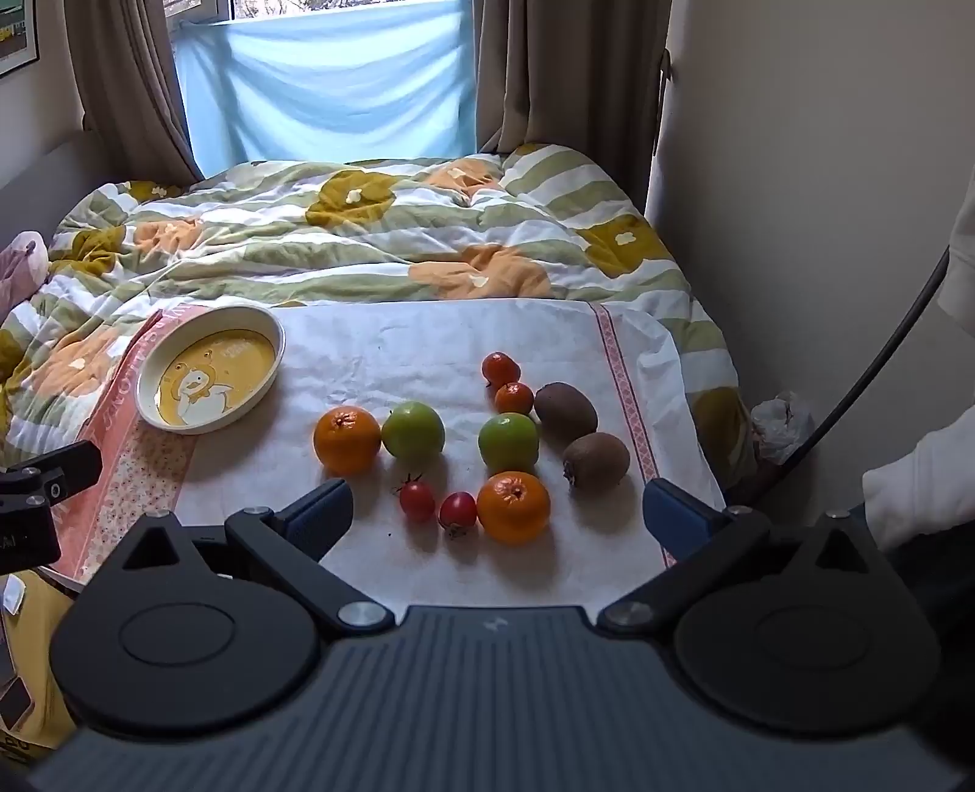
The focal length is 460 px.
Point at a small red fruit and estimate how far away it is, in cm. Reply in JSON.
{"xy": [418, 504], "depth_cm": 35.3}
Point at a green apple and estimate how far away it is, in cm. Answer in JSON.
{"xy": [509, 438], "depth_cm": 37.4}
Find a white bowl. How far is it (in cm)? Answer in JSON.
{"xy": [235, 317], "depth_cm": 50.4}
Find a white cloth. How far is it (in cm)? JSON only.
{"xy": [373, 359], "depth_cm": 49.2}
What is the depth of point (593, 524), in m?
0.365
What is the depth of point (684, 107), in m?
1.116
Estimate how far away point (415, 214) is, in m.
0.991
